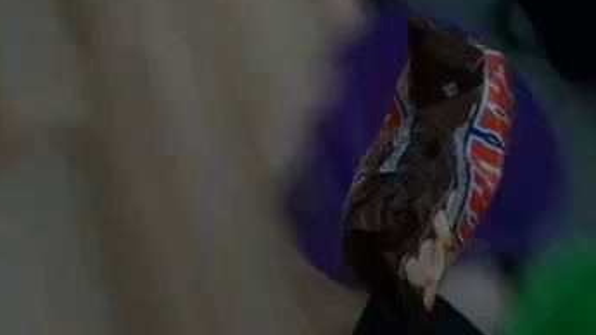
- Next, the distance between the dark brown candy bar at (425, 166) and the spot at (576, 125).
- About 222.8 cm
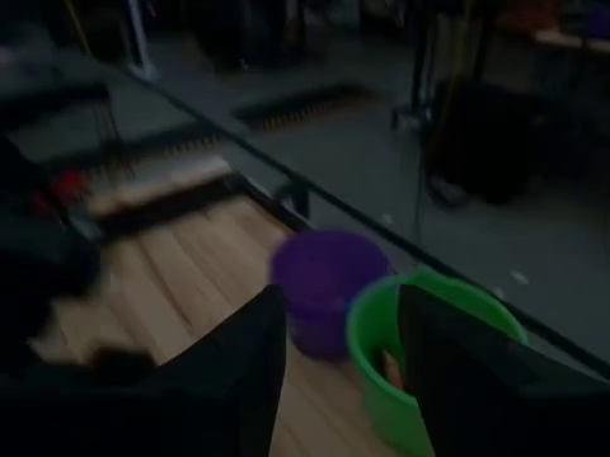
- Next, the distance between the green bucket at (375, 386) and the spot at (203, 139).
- About 303.4 cm
